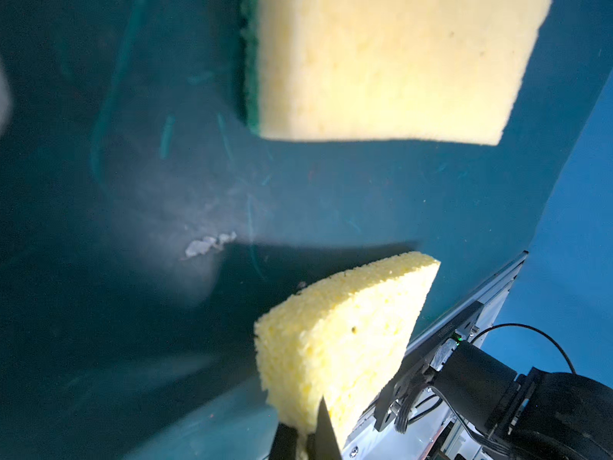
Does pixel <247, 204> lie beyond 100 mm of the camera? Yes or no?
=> No.
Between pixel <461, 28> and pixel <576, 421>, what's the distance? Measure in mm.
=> 255 mm.
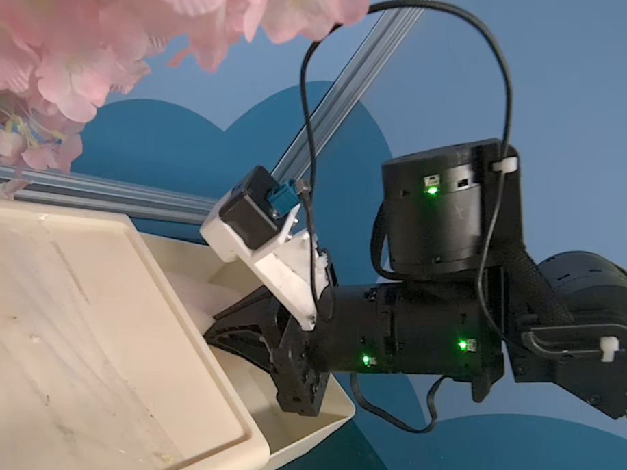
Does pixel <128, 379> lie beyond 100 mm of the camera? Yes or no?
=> Yes.
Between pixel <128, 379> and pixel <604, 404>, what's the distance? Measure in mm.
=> 248 mm.
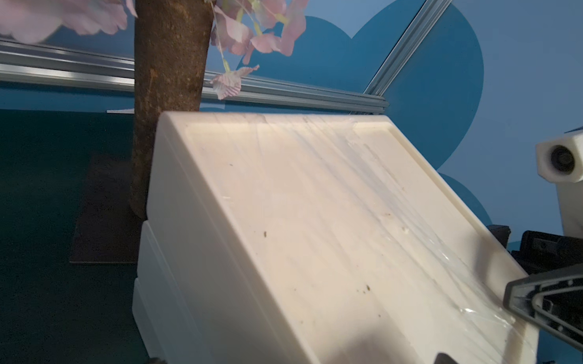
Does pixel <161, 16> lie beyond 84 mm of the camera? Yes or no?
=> Yes.
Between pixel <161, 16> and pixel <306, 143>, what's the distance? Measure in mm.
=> 117 mm.
